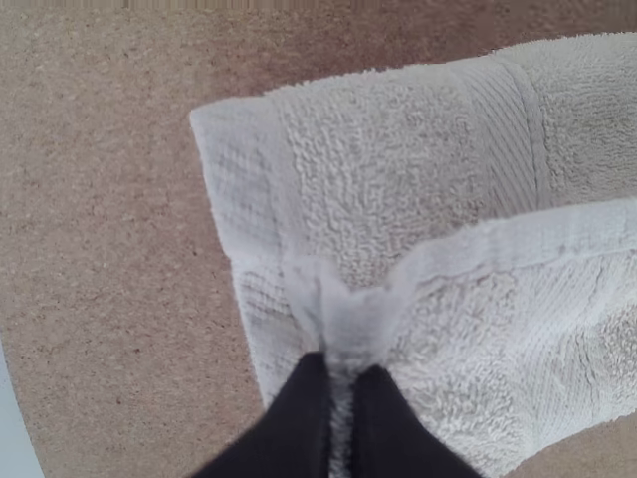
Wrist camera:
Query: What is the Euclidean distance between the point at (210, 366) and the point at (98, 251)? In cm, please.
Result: 5.3 centimetres
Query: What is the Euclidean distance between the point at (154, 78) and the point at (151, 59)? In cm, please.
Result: 0.7 centimetres
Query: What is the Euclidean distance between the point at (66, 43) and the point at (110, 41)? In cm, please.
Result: 1.8 centimetres
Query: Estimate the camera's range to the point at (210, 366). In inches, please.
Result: 6.8 inches
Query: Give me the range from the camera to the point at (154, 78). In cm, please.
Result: 15.5 centimetres
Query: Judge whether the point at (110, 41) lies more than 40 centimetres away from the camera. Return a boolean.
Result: false
